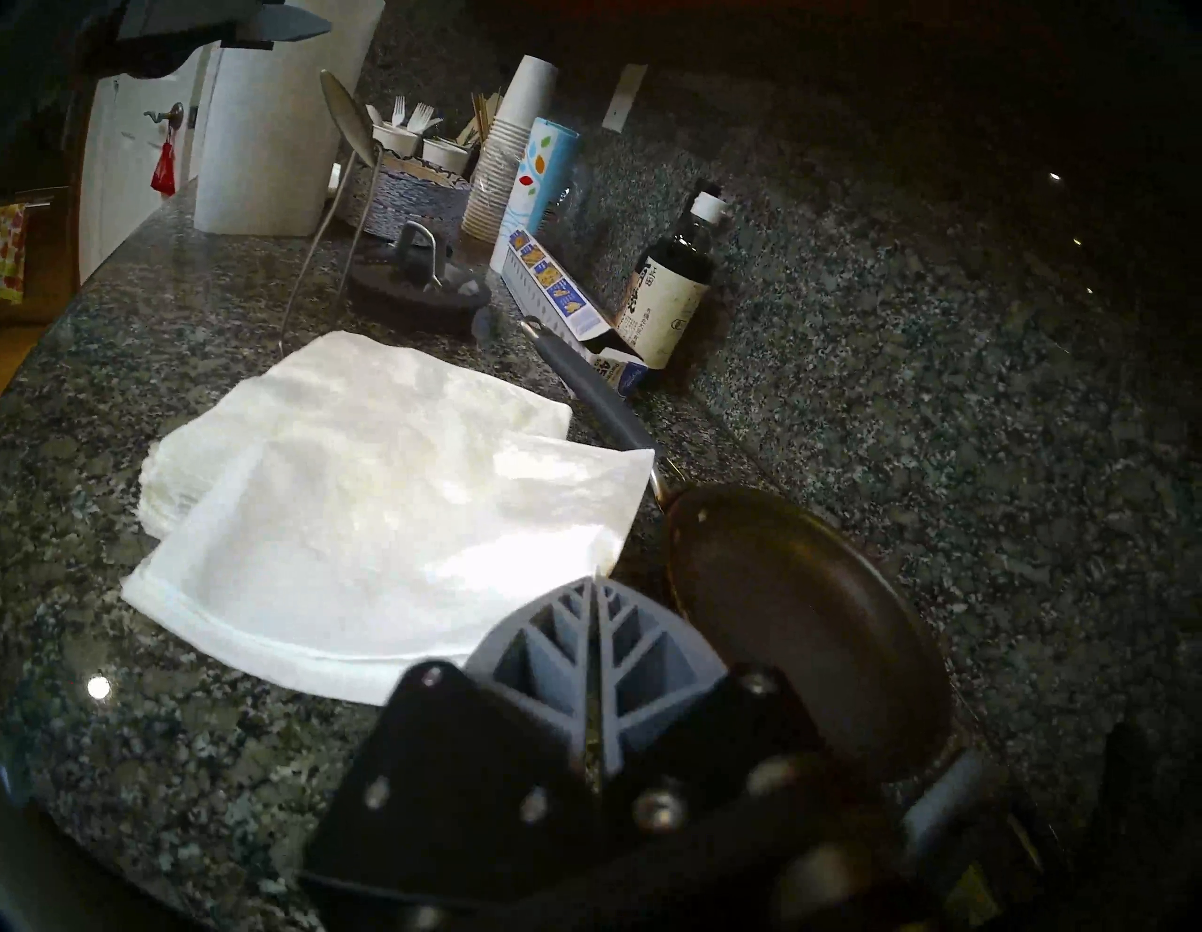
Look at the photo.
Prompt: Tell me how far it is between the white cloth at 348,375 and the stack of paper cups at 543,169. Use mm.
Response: Approx. 470 millimetres

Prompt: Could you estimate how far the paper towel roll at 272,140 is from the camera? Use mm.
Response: Approx. 398 millimetres

